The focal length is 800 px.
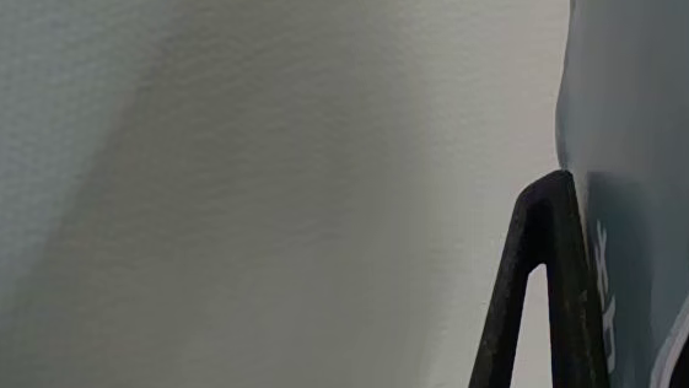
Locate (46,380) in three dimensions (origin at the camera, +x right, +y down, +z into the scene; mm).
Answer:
(-59, 38, 177)

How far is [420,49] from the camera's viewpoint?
205mm

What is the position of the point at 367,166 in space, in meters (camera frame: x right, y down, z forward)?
(0.007, -0.007, 0.207)

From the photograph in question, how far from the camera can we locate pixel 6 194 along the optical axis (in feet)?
0.54

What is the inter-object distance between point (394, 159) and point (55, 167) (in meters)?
0.08

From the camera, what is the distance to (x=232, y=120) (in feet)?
0.60

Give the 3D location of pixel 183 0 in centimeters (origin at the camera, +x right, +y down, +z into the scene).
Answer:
(-3.0, -3.8, 17.0)

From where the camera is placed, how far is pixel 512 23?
0.717ft

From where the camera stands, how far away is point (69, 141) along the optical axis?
0.547 ft

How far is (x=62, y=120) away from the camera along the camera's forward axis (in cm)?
16.5

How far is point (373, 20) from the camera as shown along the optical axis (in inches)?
7.68

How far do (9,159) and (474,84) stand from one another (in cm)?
11.2

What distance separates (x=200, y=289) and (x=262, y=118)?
0.04 m

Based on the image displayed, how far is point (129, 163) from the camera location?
17.4 centimetres

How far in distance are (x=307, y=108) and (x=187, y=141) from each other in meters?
0.03

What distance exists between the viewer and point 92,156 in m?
0.17

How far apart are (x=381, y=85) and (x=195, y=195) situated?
0.05 metres
